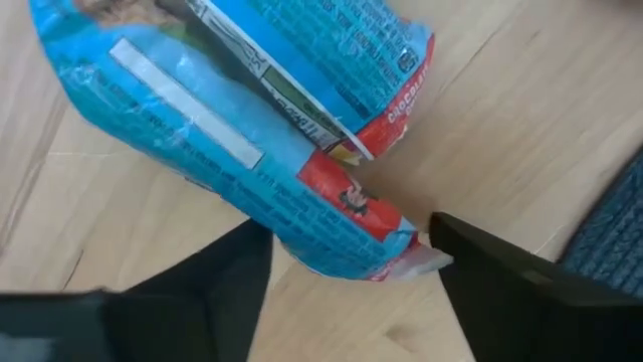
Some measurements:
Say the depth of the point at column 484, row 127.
9.7 cm.
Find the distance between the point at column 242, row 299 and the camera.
7.7 cm.
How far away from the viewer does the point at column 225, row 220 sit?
11.6 cm.
